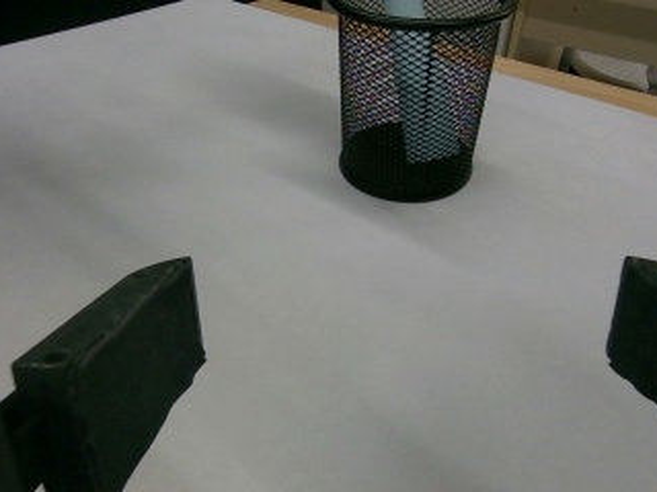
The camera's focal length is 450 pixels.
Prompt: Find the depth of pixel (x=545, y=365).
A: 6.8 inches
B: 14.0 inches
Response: A

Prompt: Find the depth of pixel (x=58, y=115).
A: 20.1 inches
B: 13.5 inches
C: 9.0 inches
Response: B

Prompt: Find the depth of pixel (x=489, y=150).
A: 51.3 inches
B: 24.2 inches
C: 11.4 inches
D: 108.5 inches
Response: C

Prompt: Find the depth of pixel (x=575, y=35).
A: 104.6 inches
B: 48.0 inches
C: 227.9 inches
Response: B

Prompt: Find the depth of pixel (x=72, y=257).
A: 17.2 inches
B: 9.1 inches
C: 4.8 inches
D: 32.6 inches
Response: B

